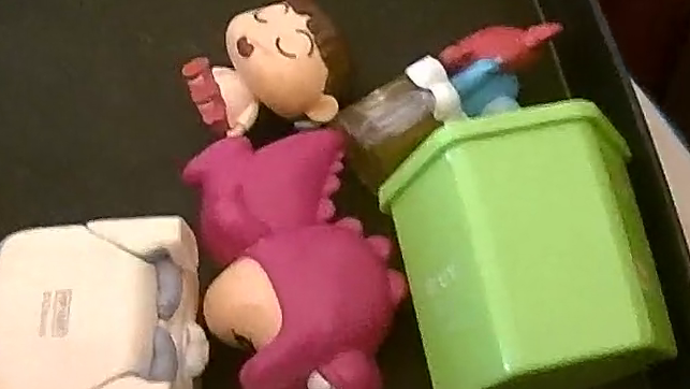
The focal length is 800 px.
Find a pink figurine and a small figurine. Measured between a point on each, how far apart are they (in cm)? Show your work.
Pink figurine: at (267, 189), depth ≈ 16.9 cm
Small figurine: at (309, 297), depth ≈ 15.6 cm
Gap in the image plane ≈ 2.4 cm
Depth gap = 16.9 - 15.6 = 1.3 cm
Straight-line distance = sqrt(gap in the image plane^2 + depth gap^2) = sqrt(2.4^2 + 1.3^2) = 2.7 cm
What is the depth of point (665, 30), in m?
0.47
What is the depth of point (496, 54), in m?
0.17
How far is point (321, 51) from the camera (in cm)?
18.4
